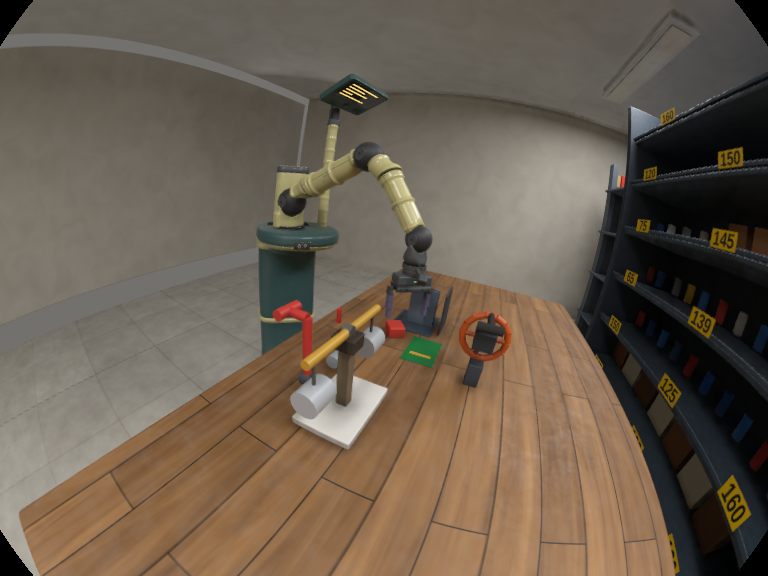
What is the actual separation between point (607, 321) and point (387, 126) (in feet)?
13.011

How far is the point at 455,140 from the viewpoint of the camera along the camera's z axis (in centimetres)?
352.2

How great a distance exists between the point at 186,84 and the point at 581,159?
5.856 m

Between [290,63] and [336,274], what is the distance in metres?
3.168

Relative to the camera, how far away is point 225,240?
168.74 inches

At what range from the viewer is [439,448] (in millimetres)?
431

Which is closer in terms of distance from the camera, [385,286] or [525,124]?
[385,286]

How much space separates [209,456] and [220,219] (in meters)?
4.749

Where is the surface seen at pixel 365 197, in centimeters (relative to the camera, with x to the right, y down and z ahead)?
(-30.2, -147.8, 429.6)

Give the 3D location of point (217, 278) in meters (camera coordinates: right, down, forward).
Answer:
(-2.251, -0.128, 3.227)

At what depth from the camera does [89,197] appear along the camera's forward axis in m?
1.811

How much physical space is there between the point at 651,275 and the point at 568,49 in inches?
84.94

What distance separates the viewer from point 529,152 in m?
3.164

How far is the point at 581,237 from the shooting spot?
10.426 ft

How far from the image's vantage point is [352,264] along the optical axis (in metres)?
4.695

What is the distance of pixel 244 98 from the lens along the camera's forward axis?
3.558 metres

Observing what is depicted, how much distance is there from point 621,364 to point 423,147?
148.00 inches

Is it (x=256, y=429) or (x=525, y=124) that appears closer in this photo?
(x=256, y=429)

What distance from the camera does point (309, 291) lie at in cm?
124.0

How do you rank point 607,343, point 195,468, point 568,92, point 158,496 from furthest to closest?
1. point 568,92
2. point 607,343
3. point 195,468
4. point 158,496

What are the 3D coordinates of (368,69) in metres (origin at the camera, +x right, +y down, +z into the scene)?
(-0.207, -2.915, 2.832)

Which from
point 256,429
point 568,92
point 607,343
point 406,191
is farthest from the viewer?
point 568,92
